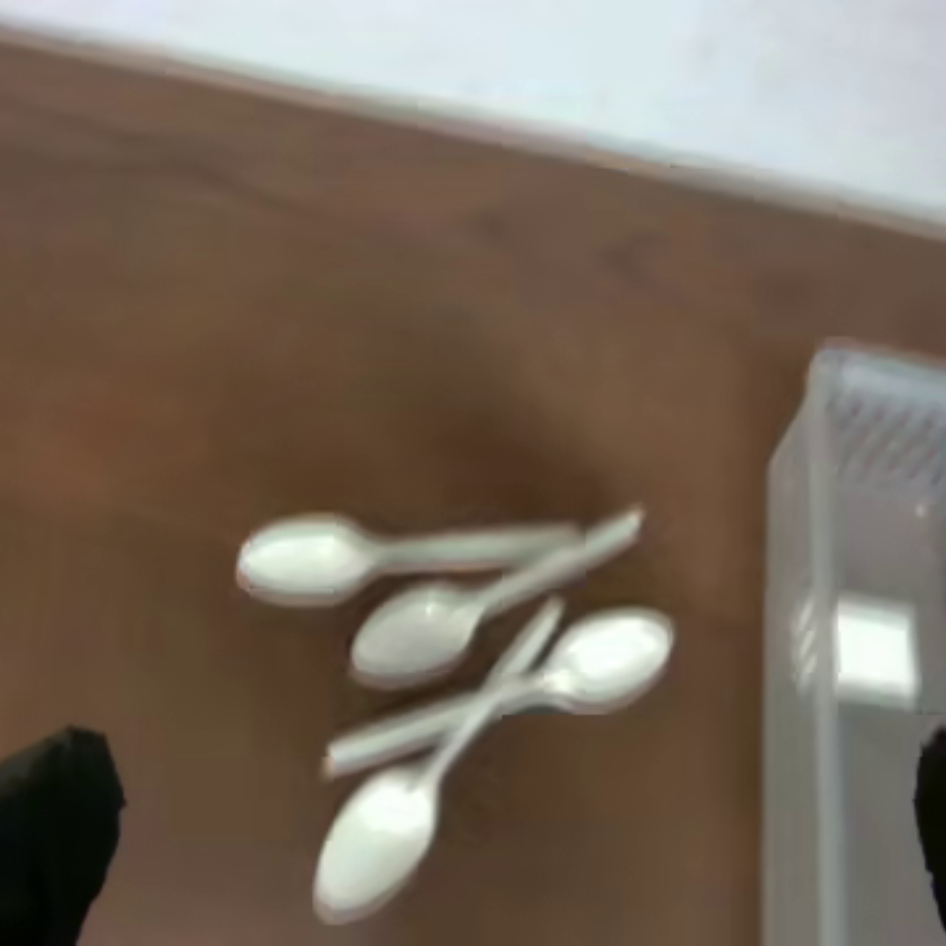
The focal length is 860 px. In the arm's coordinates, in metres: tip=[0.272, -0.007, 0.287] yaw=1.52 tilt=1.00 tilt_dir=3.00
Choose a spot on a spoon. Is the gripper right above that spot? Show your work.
Spoon: at (311, 555)
Spot straight below the gripper: (396, 925)
Offset right in the picture ≈ -0.052 m
Offset up in the picture ≈ 0.160 m
Picture right, in the arm's axes = (cos(yaw), sin(yaw)) = (cos(1.52), sin(1.52)) = (0.051, 0.999)
Picture up, in the arm's axes = (-sin(yaw), cos(yaw)) = (-0.999, 0.051)
Move = offset right · picture right + offset up · picture up = -0.052 · (0.051, 0.999) + 0.160 · (-0.999, 0.051) = (-0.162, -0.044) m
Target = tip + move = (0.272, -0.007) + (-0.162, -0.044) = (0.110, -0.051) m
Length of the move = √((-0.162)² + (-0.044)²) = 0.168 m
Lined up (within 0.02 m)? 0.168 ≥ 0.02, so no
